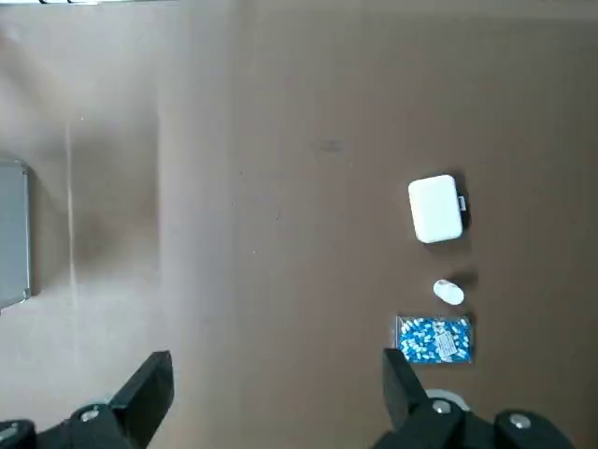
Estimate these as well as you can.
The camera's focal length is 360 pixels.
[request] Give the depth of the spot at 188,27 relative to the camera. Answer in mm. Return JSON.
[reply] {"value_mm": 629}
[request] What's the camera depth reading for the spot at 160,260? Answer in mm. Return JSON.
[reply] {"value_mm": 651}
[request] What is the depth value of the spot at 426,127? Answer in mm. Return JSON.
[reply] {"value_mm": 634}
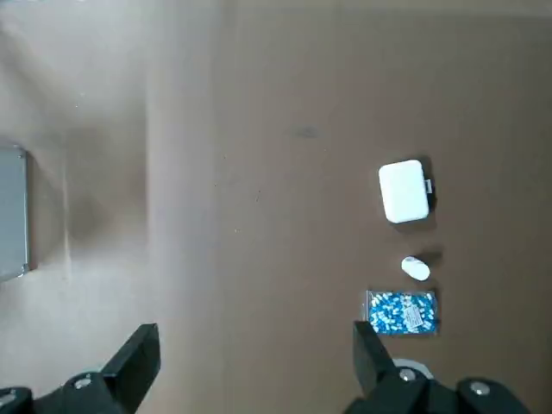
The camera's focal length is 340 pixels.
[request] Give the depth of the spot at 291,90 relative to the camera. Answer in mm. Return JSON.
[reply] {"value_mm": 629}
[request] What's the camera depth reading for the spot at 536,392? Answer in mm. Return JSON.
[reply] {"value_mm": 658}
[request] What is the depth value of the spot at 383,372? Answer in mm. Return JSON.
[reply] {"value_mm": 105}
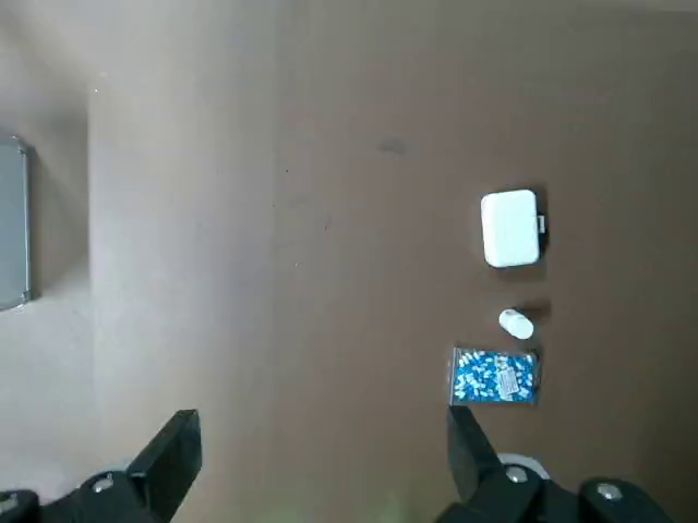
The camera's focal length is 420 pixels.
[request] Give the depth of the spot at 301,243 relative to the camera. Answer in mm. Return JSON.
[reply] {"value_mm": 645}
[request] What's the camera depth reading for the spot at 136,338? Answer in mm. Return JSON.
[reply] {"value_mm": 661}
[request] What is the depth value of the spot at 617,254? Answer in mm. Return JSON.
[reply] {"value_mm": 654}
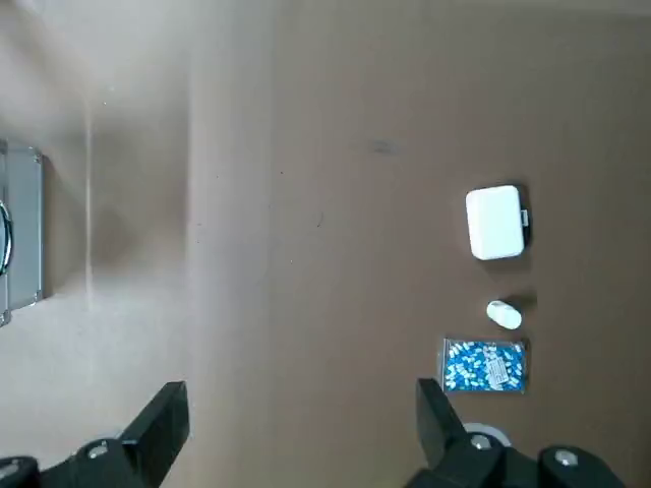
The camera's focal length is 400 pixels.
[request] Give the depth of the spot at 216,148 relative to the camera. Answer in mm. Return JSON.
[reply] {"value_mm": 624}
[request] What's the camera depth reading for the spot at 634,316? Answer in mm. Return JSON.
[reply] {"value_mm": 641}
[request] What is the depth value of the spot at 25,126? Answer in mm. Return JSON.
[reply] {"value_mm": 623}
